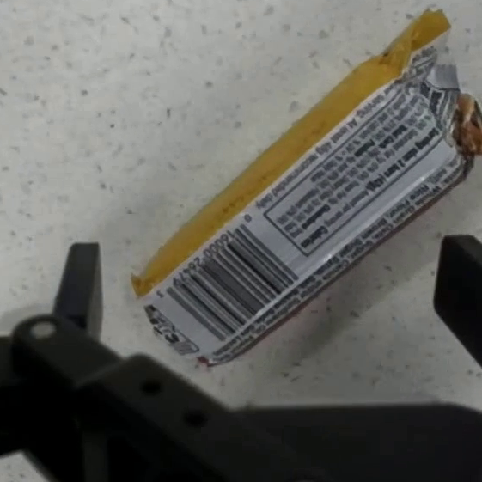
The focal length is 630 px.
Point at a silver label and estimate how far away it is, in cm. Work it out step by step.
Position in the image: (310, 192)
Edge pixels: (178, 350), (457, 97)
Size in the image = √((457 - 178)² + (350 - 97)²) = 377 px
Physical size ≈ 11.2 cm
Depth = focal length · physical size / size in the image = 630 · 11.2 / 377 = 18.7 cm
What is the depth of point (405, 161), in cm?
17.1
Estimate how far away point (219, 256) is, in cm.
19.2
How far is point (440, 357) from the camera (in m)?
0.230
